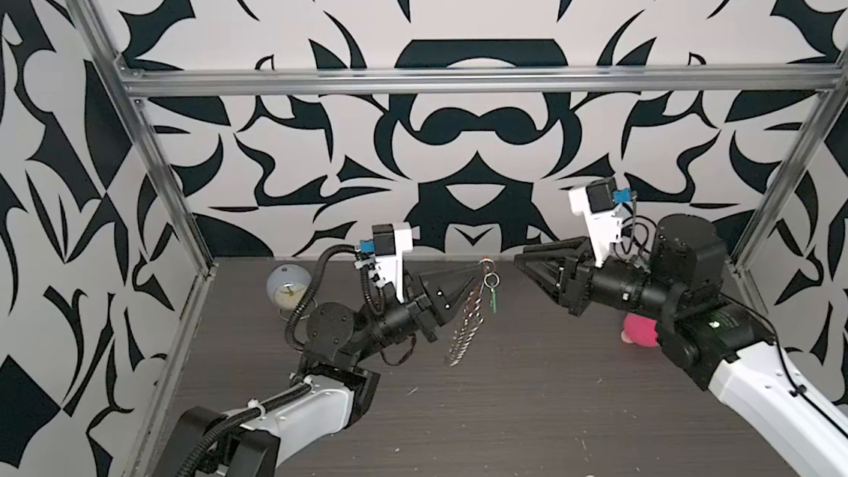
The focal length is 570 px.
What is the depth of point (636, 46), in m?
0.94
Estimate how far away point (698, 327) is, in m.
0.56
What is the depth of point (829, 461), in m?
0.46
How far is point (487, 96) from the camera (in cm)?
98.4
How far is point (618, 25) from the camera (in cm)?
91.4
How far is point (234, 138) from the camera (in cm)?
105.7
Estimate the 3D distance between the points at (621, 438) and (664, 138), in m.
0.56
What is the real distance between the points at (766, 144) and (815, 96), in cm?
10.9
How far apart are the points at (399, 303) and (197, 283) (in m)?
0.77
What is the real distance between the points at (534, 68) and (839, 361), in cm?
72.8
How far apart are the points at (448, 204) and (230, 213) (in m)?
0.46
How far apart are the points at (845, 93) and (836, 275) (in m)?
0.31
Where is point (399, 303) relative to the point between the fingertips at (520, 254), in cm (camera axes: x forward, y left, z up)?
-0.4, 15.0, -6.1
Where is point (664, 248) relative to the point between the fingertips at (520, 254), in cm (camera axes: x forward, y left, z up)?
-13.5, -12.8, -0.8
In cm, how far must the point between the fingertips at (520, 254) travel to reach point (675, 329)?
21.3
